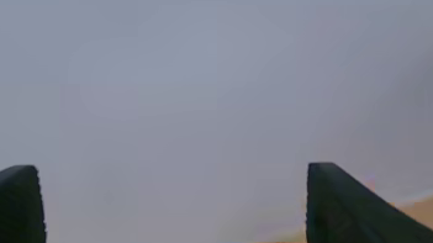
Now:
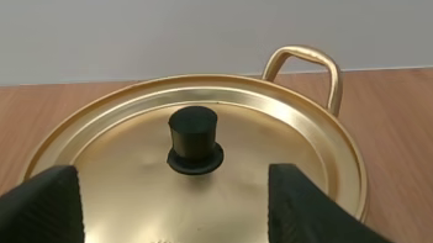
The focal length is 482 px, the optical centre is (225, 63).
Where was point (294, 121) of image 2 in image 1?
out of view
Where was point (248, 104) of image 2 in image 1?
out of view
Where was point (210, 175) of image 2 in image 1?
out of view
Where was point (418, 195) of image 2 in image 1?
out of view
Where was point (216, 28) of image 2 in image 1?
[296, 212]
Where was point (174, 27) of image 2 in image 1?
[251, 222]
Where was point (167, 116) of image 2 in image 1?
out of view
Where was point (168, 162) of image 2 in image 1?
out of view
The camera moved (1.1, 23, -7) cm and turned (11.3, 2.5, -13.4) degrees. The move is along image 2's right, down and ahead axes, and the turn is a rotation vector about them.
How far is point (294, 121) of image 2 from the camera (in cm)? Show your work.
In image 1: out of view, so can't triangulate
Depth by eye ≈ 27.4 cm
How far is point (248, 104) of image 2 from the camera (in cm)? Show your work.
In image 1: out of view, so can't triangulate
Depth by eye ≈ 29.3 cm
